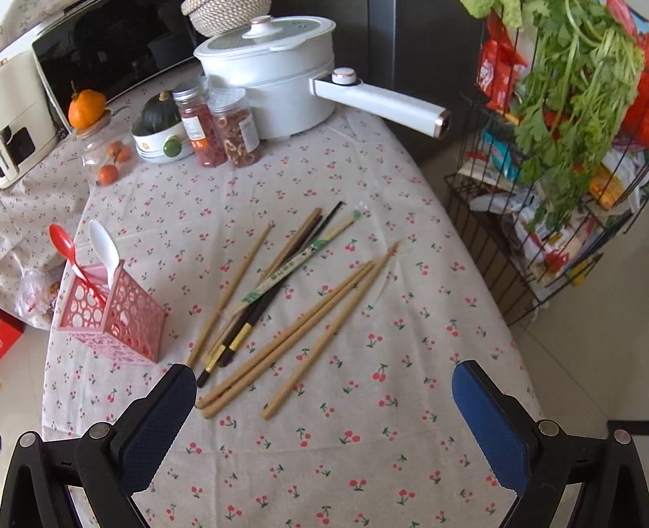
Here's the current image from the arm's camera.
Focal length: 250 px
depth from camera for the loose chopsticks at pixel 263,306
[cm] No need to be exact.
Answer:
It's 32 centimetres away.
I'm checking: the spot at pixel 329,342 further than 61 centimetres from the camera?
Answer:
No
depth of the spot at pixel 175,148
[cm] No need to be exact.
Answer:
It's about 42 centimetres away.
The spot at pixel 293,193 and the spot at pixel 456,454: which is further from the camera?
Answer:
My answer is the spot at pixel 293,193.
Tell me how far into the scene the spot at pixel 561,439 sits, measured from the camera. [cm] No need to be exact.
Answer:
It's 5 centimetres away.
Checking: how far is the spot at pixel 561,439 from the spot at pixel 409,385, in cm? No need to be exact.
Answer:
That's roughly 21 centimetres.
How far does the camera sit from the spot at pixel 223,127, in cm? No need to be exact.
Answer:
About 39 centimetres from the camera.
